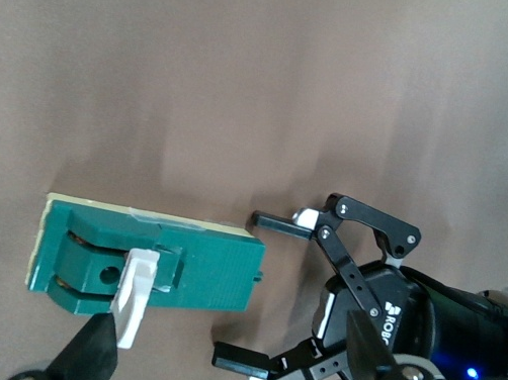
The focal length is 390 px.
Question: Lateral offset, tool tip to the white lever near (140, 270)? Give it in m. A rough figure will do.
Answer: 0.04 m left

